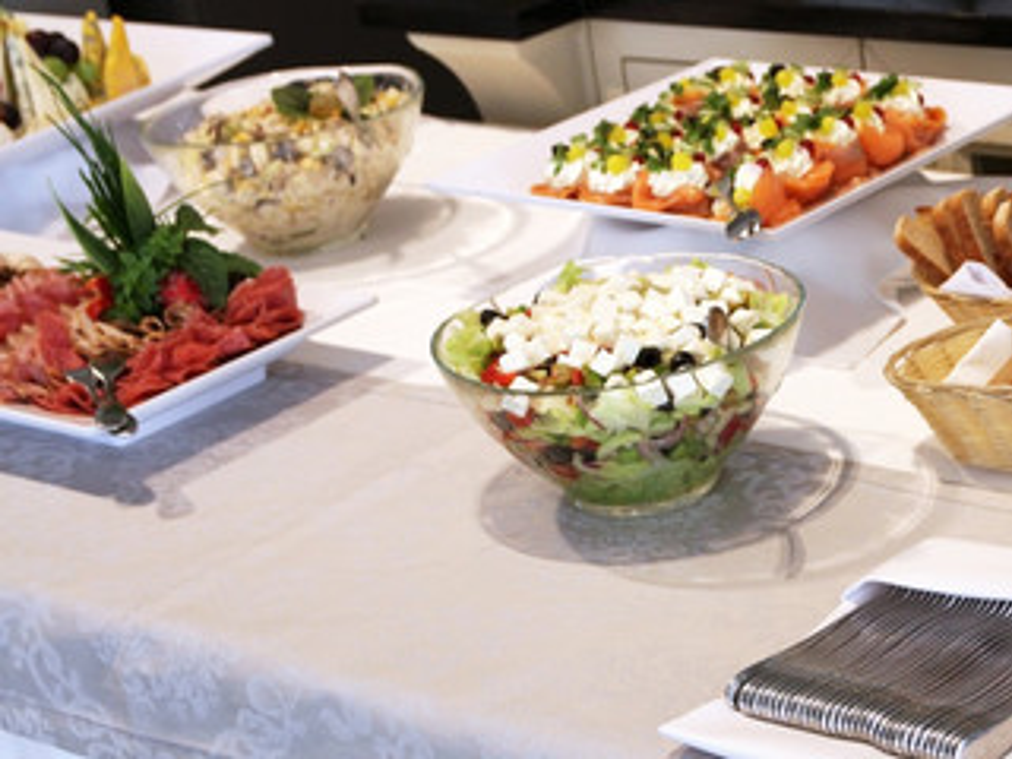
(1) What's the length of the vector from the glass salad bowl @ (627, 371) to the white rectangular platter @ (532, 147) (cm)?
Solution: 58
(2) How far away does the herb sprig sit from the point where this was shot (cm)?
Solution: 243
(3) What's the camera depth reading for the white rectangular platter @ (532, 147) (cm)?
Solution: 261
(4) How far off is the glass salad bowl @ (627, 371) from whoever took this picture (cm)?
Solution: 206
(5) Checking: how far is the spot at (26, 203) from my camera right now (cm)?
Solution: 285
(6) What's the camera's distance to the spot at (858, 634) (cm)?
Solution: 190
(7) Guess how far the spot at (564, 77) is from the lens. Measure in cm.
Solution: 377
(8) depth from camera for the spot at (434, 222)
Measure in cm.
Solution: 277
